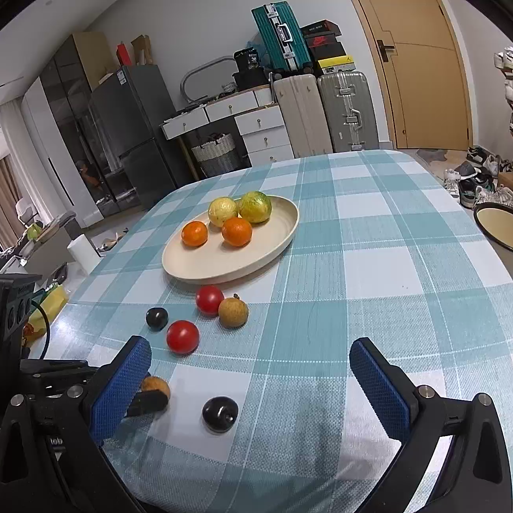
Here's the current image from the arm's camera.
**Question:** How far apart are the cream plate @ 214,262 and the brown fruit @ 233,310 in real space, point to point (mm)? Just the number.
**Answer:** 121

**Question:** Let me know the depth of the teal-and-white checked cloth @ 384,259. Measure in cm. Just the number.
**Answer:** 23.5

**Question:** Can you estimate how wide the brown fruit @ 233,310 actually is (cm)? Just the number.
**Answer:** 2.8

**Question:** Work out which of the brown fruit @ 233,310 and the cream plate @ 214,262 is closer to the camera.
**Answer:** brown fruit

